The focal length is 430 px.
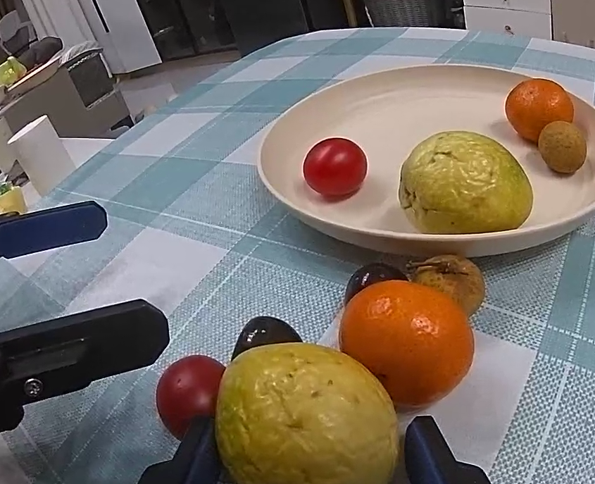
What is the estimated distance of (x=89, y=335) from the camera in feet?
0.34

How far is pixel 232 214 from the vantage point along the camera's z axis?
256 mm

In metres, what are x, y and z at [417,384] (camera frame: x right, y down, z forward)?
(0.035, 0.041, 0.118)

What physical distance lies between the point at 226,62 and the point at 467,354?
281.1 cm

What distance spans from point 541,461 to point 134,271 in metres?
0.23

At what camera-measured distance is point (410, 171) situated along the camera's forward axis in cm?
16.4

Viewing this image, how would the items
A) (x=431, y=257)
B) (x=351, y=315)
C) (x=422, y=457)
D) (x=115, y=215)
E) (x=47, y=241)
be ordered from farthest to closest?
(x=115, y=215) > (x=47, y=241) > (x=431, y=257) > (x=351, y=315) > (x=422, y=457)

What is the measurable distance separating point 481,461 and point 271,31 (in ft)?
7.65

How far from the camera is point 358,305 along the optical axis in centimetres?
12.8

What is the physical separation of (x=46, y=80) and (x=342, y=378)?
1.38m

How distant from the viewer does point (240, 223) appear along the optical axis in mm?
246

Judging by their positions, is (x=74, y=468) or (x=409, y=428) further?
(x=74, y=468)

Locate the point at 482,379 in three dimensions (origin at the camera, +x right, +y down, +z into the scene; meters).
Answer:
(0.065, 0.046, 0.136)

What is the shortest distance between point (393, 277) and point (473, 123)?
6.58 inches

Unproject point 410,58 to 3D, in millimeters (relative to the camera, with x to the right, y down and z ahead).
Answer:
(112, -193, 408)

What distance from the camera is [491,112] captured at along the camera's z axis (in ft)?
0.89

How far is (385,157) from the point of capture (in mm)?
254

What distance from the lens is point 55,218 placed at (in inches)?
8.45

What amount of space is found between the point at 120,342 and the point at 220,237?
0.450 ft

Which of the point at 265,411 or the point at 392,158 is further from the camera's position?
the point at 392,158

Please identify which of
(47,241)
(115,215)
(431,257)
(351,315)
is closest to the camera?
(351,315)

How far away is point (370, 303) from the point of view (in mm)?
125

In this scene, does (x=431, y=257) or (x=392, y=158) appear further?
(x=392, y=158)
